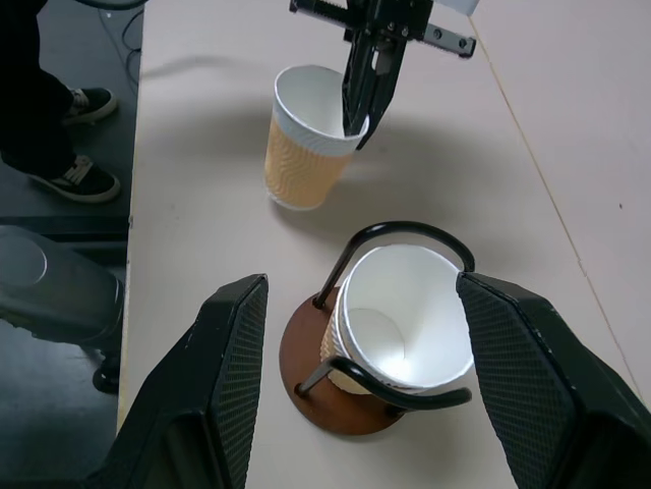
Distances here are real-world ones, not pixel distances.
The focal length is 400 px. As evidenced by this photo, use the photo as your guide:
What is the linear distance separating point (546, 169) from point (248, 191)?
31.8cm

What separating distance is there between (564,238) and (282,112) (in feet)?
1.000

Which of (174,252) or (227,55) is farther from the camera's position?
(227,55)

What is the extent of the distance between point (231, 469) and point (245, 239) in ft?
0.869

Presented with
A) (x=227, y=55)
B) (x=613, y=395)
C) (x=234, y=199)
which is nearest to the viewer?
(x=613, y=395)

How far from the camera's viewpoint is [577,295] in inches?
14.43

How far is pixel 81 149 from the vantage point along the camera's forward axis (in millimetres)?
1059

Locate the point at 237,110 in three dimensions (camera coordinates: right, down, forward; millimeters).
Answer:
(-79, -127, 381)

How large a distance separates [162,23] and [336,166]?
0.280 m

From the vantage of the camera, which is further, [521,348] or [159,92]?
[159,92]

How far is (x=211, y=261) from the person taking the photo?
31.2cm

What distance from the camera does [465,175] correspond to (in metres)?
0.400

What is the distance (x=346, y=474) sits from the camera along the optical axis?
10.41 inches

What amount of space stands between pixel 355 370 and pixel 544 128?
417 millimetres

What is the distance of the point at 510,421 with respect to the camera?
0.252ft

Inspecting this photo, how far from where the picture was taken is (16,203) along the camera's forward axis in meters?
0.988

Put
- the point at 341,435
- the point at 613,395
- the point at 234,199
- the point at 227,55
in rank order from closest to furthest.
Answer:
the point at 613,395, the point at 341,435, the point at 234,199, the point at 227,55

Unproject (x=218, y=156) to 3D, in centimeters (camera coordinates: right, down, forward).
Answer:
(-9.0, -7.8, 35.4)

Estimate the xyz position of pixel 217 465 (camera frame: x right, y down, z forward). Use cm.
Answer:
(-1.6, 3.5, 6.4)

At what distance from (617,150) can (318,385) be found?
0.449 metres

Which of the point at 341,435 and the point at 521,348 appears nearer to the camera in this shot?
the point at 521,348

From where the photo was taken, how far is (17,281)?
0.372 meters

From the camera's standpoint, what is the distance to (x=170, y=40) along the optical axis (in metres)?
0.408
